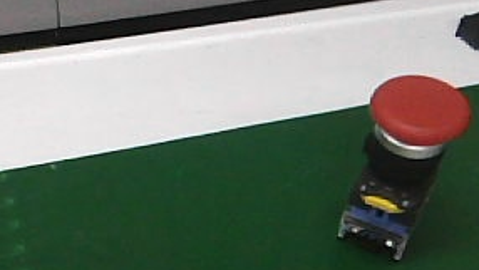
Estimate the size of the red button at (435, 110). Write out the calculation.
Actual size ≈ 3.5 cm
Opposite edges: (372, 110), (469, 110)
Size in the image = 469 − 372 = 97 px
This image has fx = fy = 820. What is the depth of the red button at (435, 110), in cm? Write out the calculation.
Distance = focal length × actual size ÷ size in the image = 820 × 3.5 ÷ 97 = 29.6 cm
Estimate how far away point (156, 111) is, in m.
0.545
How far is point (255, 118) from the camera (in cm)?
54.0
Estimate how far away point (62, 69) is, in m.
0.573
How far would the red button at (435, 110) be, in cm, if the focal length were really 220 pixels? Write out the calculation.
Distance = focal length × actual size ÷ size in the image = 220 × 3.5 ÷ 97 = 7.9 cm
